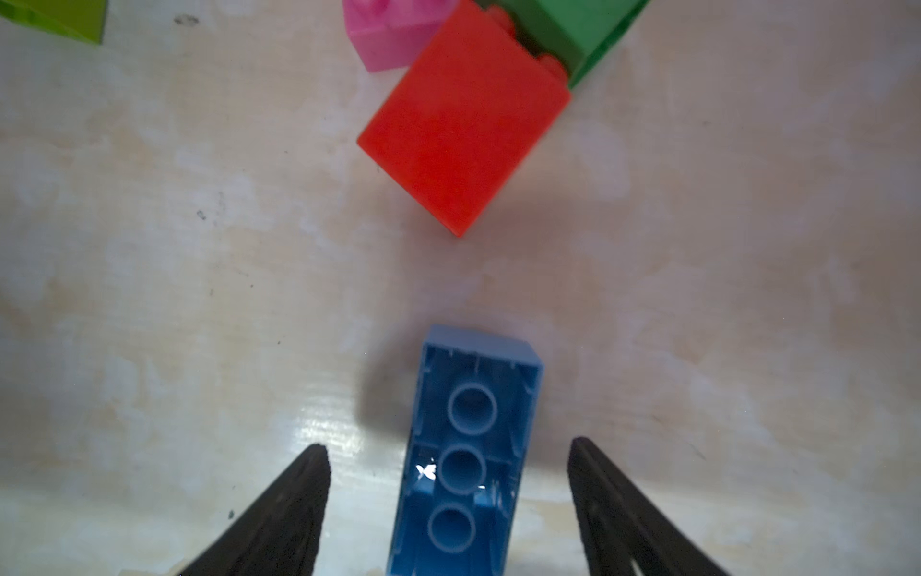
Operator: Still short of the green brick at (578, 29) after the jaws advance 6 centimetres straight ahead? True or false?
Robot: false
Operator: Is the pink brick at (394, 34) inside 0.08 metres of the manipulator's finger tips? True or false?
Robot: false
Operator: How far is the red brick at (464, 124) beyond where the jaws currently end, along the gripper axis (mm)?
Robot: 17
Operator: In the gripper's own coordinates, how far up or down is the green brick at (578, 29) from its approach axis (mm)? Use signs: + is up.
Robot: +102
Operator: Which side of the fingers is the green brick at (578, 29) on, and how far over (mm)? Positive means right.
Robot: +28
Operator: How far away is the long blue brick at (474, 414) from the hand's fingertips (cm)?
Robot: 1.6
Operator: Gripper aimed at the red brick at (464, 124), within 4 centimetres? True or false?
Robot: false
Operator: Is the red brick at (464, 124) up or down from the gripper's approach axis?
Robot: up
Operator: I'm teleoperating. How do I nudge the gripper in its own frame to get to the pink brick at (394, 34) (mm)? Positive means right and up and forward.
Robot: (-15, +103, +41)
